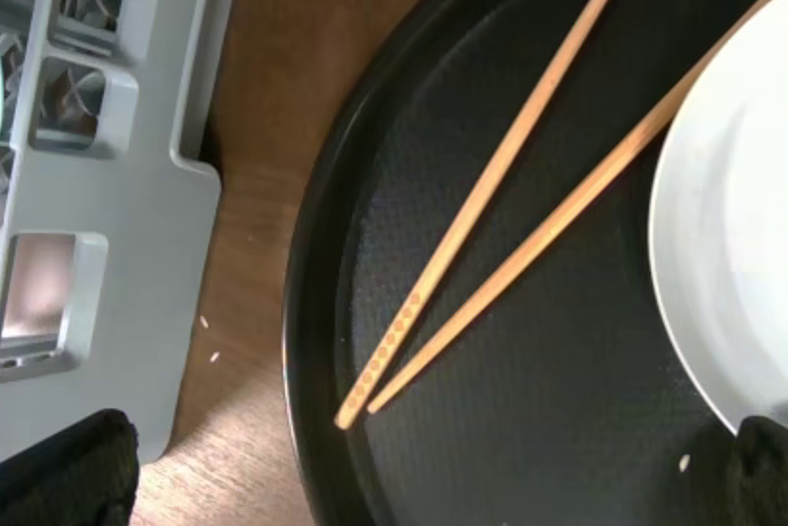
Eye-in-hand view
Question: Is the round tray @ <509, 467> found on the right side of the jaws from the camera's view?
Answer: yes

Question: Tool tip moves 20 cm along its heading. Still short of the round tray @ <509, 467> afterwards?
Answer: no

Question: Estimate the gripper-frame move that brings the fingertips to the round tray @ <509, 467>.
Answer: right by 3.2 cm, down by 12.7 cm, forward by 11.7 cm

